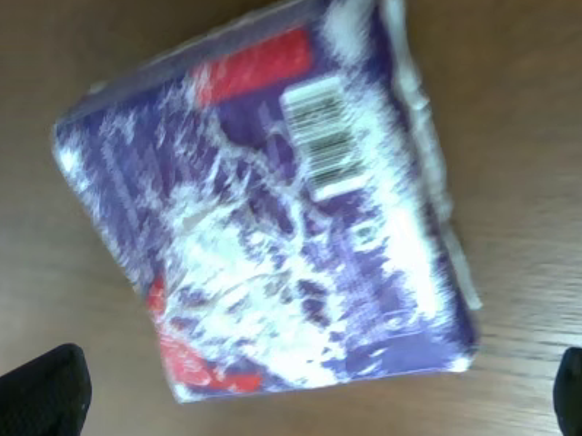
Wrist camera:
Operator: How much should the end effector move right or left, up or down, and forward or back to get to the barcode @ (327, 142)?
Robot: You'd move 0.1in right, 1.2in up and 2.3in forward.
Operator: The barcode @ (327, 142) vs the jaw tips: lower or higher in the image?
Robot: The barcode @ (327, 142) is higher in the image.
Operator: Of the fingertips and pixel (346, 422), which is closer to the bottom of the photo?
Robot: Pixel (346, 422) is nearer the bottom of the photo than the fingertips.
